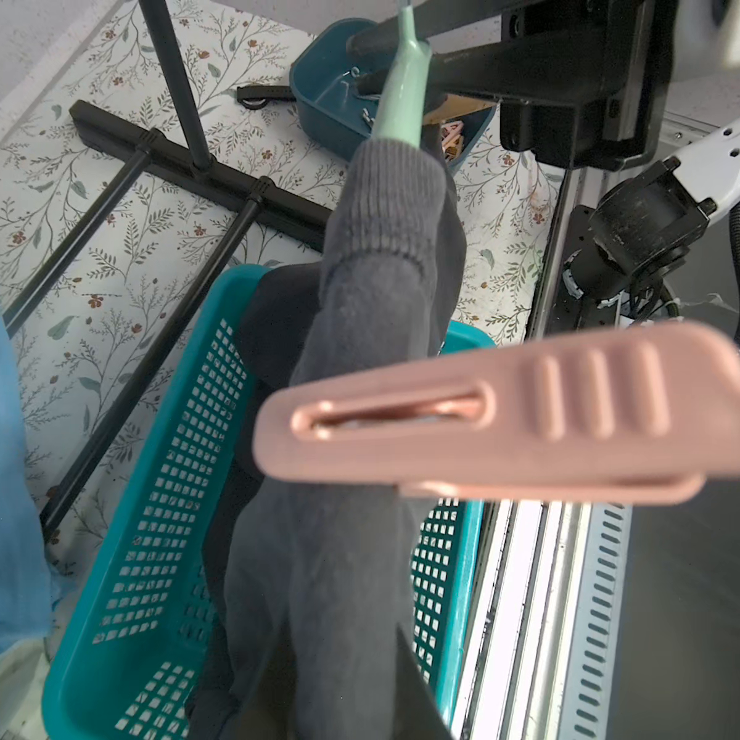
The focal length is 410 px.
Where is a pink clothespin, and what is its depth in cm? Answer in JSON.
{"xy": [612, 414], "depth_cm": 5.1}
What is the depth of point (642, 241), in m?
0.382
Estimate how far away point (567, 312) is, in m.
0.480
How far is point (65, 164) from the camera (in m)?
0.527
